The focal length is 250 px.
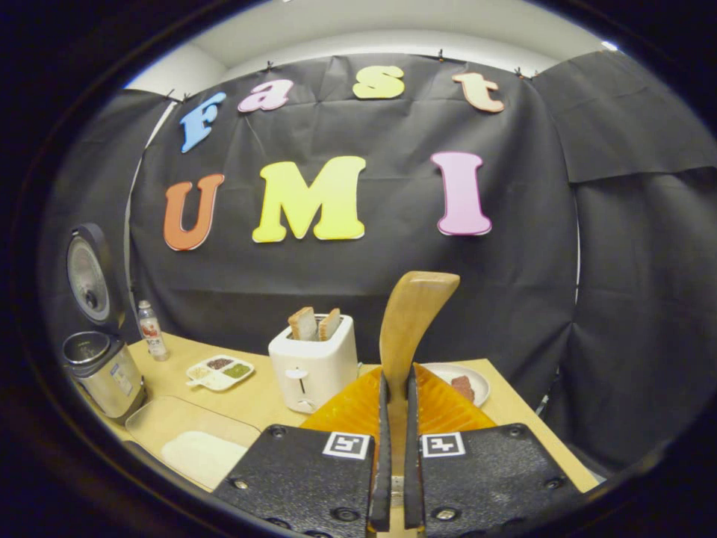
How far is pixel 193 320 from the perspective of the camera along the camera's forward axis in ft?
2.348

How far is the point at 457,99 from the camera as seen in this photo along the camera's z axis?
62.4cm

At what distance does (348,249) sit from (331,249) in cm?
5.1

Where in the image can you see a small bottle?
(151, 331)

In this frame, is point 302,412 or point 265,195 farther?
point 265,195

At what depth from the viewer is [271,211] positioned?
71.5 cm

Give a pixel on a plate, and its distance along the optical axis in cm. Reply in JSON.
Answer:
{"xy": [482, 388], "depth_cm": 38.5}

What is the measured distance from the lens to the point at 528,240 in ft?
1.993

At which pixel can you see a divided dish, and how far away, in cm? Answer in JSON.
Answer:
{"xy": [219, 370], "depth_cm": 49.8}

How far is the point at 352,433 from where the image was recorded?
0.073 meters

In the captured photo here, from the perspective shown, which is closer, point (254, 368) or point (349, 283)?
point (254, 368)

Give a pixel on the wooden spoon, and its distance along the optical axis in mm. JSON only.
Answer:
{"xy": [408, 321], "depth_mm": 113}

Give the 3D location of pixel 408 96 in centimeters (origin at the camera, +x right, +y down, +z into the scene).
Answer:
(14.8, -73.1, 65.6)

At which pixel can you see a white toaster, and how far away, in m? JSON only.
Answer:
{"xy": [311, 364], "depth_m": 0.358}

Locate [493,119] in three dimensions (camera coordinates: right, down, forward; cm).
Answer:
(45.5, -62.8, 60.3)

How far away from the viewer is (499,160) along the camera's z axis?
60.0cm

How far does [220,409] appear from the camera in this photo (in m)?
0.354

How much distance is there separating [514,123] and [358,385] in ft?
3.248

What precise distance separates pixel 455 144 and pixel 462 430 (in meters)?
0.820

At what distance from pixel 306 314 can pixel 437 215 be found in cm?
46.5

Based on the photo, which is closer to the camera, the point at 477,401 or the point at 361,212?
the point at 477,401

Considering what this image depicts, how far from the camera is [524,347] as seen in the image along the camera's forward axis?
2.054ft
